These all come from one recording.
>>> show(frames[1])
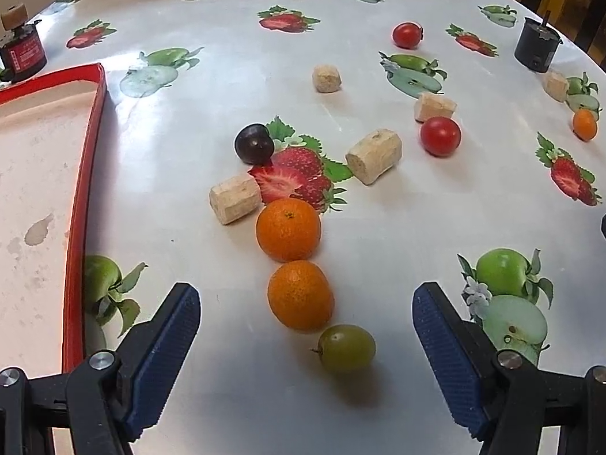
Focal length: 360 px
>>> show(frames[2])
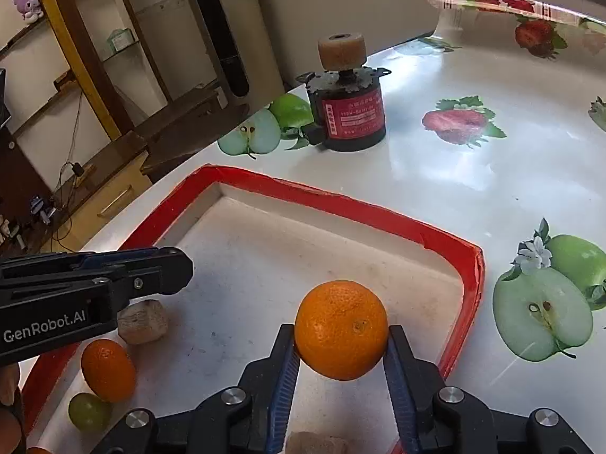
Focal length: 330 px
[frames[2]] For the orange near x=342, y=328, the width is three centimetres.
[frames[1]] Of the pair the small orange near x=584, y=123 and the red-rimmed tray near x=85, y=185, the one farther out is the small orange.
